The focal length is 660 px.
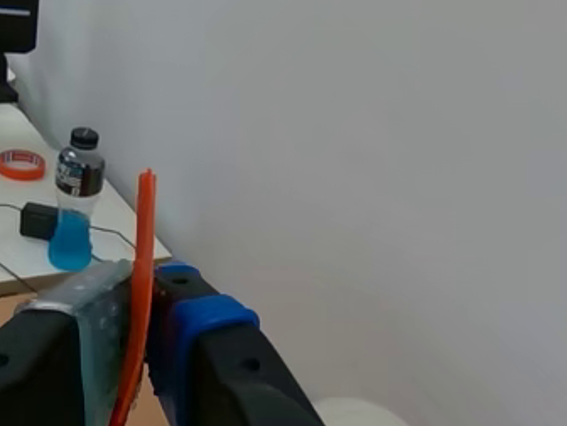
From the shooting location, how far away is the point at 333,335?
0.867m

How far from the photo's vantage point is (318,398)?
902 mm

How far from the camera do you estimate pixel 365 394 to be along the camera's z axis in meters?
0.835

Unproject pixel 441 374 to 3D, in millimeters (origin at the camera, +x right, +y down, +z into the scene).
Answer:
(175, 181, 747)

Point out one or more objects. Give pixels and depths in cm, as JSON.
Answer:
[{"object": "thin orange handle", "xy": [144, 293], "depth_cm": 11.7}]

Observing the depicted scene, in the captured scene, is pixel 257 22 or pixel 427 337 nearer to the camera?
pixel 427 337

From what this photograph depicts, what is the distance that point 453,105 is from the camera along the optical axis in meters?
0.706

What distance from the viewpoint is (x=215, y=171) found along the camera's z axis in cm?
102.2

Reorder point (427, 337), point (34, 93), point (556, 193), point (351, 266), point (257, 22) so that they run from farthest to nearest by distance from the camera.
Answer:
point (34, 93) → point (257, 22) → point (351, 266) → point (427, 337) → point (556, 193)

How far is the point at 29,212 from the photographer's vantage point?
1.027 metres

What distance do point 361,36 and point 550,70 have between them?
229 mm

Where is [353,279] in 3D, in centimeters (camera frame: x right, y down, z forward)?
(8.5, 8.4, 83.1)

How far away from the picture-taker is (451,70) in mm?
702

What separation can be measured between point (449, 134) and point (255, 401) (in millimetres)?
662

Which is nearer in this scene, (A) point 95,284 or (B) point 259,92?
(A) point 95,284

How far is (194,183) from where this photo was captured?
42.14 inches

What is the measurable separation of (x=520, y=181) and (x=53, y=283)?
2.193 ft

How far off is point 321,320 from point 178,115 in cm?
42.5
